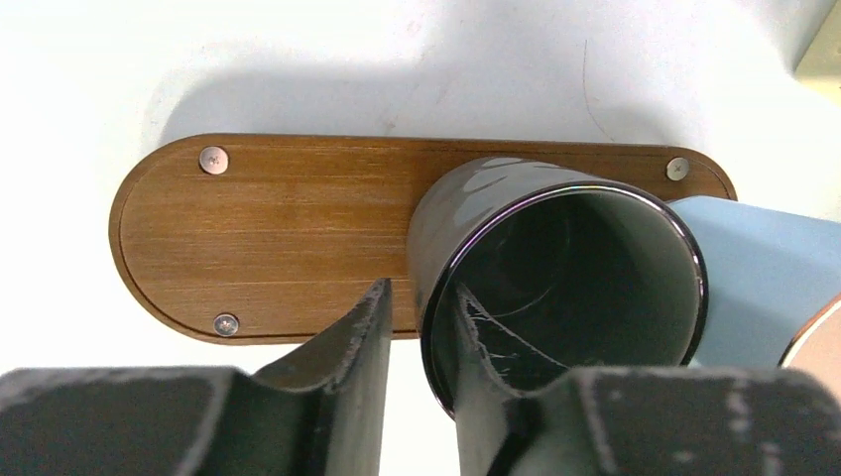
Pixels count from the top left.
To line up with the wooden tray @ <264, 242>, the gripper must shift left.
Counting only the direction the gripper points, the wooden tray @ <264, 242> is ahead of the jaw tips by 4 cm.
